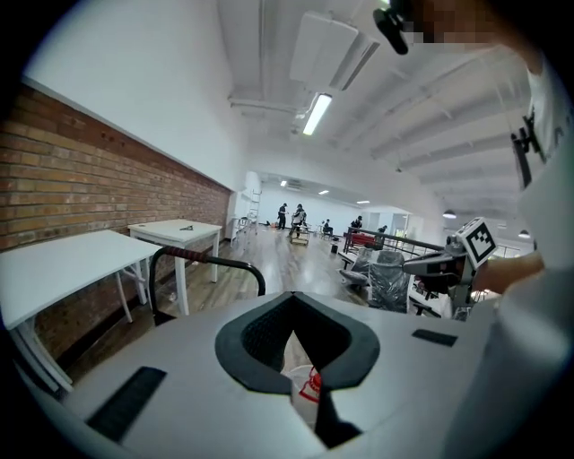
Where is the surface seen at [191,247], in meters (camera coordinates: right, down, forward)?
(-1.536, 0.310, 1.832)

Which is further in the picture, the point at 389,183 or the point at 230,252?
the point at 389,183

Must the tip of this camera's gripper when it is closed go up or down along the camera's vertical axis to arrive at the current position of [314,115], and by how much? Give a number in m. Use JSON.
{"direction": "up", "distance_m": 1.977}

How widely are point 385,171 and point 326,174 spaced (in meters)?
2.281

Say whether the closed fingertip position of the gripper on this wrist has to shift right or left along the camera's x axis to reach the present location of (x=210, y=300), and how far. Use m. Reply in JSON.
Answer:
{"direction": "left", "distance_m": 0.855}

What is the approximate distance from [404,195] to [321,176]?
3.391 m

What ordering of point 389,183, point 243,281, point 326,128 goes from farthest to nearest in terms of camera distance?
point 389,183
point 326,128
point 243,281

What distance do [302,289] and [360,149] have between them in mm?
4163

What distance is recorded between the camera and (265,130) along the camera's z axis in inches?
121.39

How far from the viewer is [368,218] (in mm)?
5101

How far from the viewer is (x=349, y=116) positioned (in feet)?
7.446

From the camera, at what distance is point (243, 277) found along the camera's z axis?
1897 millimetres

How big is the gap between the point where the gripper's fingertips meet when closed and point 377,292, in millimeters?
1582

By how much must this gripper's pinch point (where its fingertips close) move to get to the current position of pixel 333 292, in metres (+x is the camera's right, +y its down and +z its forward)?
(0.647, 0.928, 1.776)

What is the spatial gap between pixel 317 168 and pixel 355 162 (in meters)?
1.318

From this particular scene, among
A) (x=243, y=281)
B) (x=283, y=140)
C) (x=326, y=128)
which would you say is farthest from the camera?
(x=283, y=140)

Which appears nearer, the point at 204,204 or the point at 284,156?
the point at 204,204

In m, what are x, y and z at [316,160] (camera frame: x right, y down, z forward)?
(0.755, -1.941, 3.630)

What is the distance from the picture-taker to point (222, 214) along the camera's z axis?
3098 mm

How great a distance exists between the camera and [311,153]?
141.25 inches

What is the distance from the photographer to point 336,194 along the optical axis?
4.932m

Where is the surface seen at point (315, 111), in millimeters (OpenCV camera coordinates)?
(414, -1914, 1794)

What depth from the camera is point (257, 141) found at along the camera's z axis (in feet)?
10.996

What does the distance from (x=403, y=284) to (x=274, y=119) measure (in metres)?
3.762

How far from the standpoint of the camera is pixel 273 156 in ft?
11.357

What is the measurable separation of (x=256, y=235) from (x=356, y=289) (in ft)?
13.295
